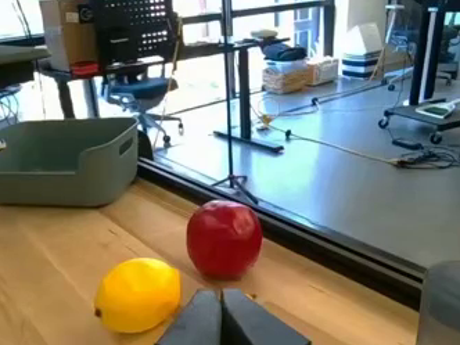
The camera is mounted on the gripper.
Question: Suppose this picture is shown in a mirrored, selfie-style preview. Does the yellow fruit at (139, 291) appear on the left or right side of the red fruit at (225, 237)?
(A) left
(B) right
Answer: B

Question: Cropping slivers off the image's lower edge, which object is lost sooner, the red fruit at (225, 237) or the yellow fruit at (139, 291)?
(A) the red fruit
(B) the yellow fruit
Answer: B

Question: Sorting the red fruit at (225, 237) and the yellow fruit at (139, 291) by pixel row counted from the top, smallest first, which ends up first in the list: the yellow fruit at (139, 291) or the red fruit at (225, 237)?
(A) the red fruit
(B) the yellow fruit
Answer: A

Question: If the yellow fruit at (139, 291) drifted to the left in the image and the red fruit at (225, 237) didn't move, would the two get closer horizontally?
(A) yes
(B) no
Answer: B

